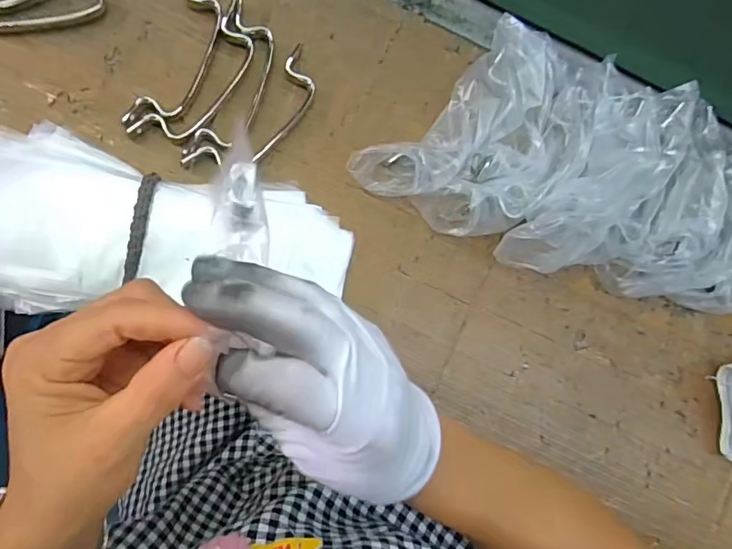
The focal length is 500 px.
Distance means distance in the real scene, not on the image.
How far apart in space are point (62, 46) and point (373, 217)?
0.27 meters

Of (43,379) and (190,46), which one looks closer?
(43,379)

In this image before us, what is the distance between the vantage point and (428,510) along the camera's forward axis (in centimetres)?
27.1

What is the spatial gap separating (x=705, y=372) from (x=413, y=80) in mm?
325

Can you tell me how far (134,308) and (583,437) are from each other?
0.35m

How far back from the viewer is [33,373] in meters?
0.19

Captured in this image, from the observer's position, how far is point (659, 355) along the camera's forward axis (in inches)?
16.51

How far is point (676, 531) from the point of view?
1.317 feet

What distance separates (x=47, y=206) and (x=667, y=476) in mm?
497

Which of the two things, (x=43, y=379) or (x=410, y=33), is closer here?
(x=43, y=379)

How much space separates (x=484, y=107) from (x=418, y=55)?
71 mm

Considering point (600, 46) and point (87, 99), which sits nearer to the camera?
point (87, 99)

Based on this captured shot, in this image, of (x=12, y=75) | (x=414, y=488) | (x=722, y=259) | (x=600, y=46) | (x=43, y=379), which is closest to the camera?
(x=43, y=379)

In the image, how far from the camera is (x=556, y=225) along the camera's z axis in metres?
0.35

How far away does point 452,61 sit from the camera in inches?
16.29

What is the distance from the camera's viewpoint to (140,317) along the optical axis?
0.19 m

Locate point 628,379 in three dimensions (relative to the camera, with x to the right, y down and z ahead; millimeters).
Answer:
(202, 82, 412)

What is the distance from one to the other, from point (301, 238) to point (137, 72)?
18.1 centimetres

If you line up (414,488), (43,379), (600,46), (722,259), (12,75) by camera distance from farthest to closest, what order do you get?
(600,46), (722,259), (12,75), (414,488), (43,379)

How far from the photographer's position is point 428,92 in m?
0.41

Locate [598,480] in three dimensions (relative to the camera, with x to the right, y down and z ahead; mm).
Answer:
(175, 157, 398)

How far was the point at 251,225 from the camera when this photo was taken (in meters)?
0.27

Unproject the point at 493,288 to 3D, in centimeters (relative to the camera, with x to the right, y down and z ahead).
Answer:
(9.8, 1.1, 40.3)
